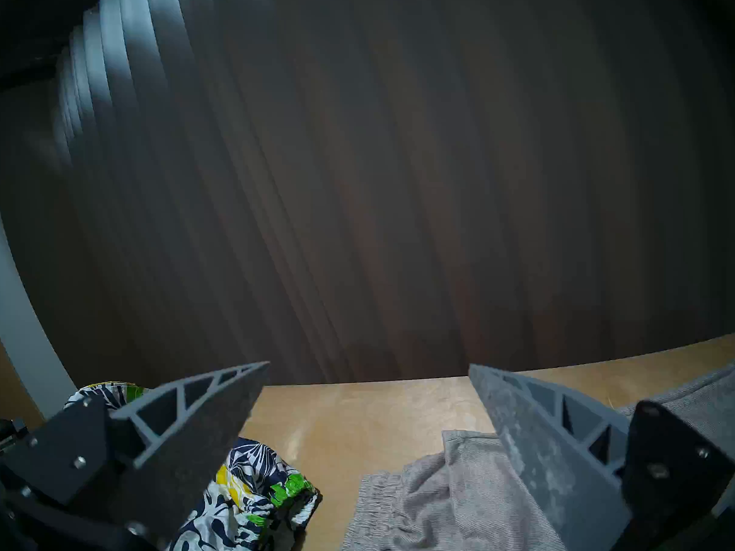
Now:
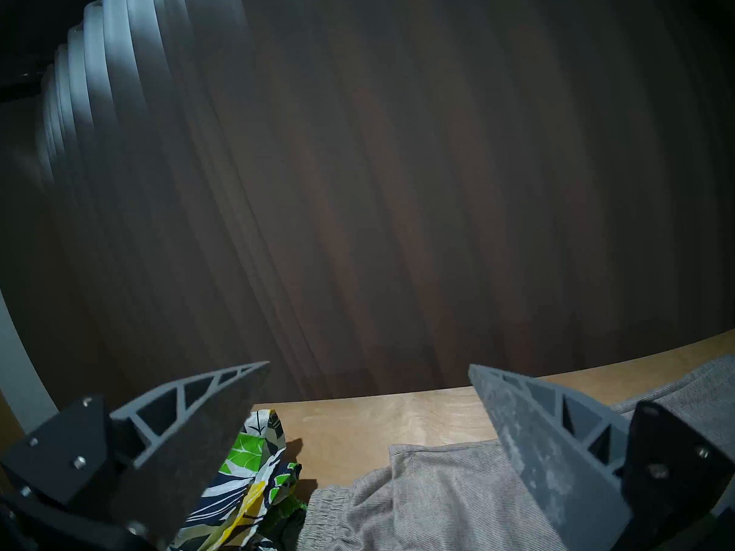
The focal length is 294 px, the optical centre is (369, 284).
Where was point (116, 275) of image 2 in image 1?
[138, 258]
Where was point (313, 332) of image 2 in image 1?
[338, 315]
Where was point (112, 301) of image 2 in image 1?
[133, 283]
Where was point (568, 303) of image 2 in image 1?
[601, 291]
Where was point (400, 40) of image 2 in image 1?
[435, 16]
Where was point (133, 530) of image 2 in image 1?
on the gripper
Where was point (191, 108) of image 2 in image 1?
[214, 87]
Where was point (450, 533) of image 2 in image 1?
[515, 521]
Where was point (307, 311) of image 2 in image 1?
[331, 294]
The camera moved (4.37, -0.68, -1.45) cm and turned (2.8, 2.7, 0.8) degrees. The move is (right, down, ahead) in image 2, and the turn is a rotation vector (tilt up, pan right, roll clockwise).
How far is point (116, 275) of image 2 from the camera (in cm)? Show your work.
Match in image 1: (138, 258)
Lens distortion: too large to triangulate
Depth by eye ≈ 143.7 cm
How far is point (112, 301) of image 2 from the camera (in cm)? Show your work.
Match in image 1: (133, 283)
Lens distortion: too large to triangulate
Depth by eye ≈ 153.9 cm
